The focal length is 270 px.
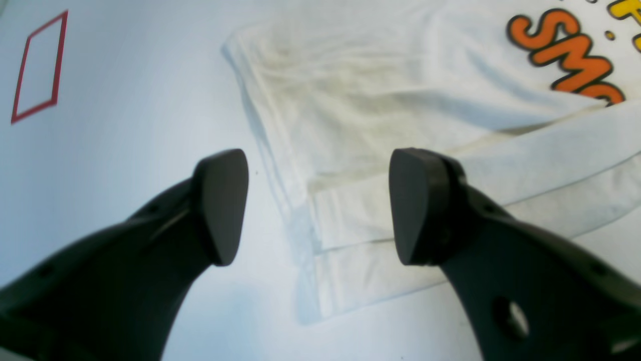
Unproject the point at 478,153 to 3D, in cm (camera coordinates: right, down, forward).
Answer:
(12.1, -2.4, 21.4)

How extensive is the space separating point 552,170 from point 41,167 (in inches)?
20.12

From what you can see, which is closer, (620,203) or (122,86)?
(620,203)

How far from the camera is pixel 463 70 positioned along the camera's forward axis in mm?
235

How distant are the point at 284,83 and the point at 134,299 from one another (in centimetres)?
23.7

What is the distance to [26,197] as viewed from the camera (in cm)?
30.6

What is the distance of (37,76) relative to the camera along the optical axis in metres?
0.353

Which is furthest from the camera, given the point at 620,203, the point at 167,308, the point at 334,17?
the point at 334,17

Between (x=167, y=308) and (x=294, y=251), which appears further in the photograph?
(x=294, y=251)

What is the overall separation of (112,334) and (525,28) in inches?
12.94

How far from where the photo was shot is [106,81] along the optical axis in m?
0.319

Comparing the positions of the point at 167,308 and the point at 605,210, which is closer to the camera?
the point at 167,308

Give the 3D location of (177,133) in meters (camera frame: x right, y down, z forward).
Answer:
(-0.151, -0.051, 0.277)

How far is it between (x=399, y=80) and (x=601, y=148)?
0.159 metres

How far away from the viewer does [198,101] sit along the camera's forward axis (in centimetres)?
28.1

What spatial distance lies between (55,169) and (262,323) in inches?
11.79

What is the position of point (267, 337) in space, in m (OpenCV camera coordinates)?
(-0.046, 0.121, 0.213)

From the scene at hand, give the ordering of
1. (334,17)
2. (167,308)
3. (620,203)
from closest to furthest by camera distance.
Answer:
(167,308)
(620,203)
(334,17)

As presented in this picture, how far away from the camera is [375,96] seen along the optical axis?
9.57 inches

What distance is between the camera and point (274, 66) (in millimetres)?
271

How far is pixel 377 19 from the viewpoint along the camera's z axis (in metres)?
0.263

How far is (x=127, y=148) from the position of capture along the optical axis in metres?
0.287

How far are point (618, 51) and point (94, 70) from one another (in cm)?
53.2
